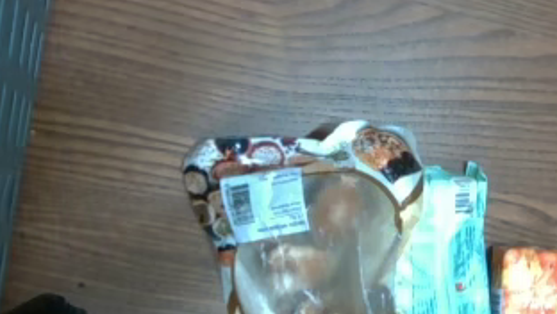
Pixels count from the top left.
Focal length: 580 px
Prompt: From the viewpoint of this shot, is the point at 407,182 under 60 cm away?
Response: yes

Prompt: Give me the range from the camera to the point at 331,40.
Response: Approximately 38.7 cm.

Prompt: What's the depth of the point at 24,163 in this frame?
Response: It's about 35.4 cm away.

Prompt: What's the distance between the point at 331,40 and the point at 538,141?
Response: Close to 16.9 cm.

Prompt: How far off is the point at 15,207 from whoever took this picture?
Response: About 35.0 cm from the camera.

